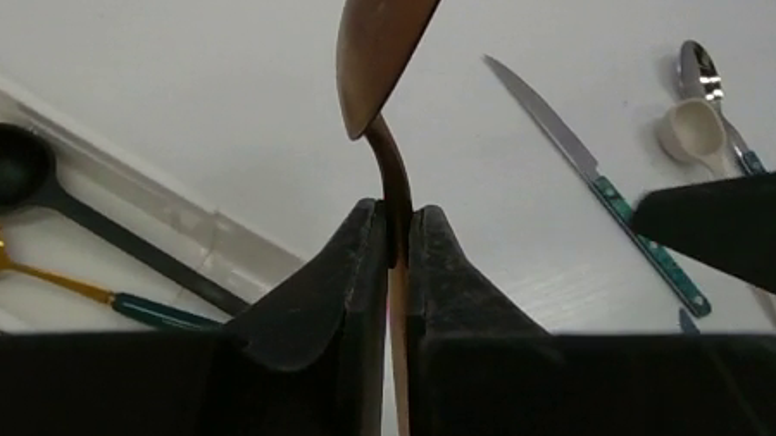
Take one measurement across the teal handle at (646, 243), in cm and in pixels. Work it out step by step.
Physical size: about 11.5 cm
Opposite edges: (594, 180), (705, 314)
Size in the image = sqrt((705 - 594)^2 + (314 - 180)^2) = 174 px
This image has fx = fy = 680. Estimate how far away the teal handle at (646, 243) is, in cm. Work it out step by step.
Depth = focal length * physical size / size in the image = 680 * 11.5 / 174 = 44.9 cm
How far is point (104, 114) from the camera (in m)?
0.399
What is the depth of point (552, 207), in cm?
45.7
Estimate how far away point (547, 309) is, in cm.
42.4
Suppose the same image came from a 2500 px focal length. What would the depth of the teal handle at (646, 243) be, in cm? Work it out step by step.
Depth = focal length * physical size / size in the image = 2500 * 11.5 / 174 = 165.2 cm
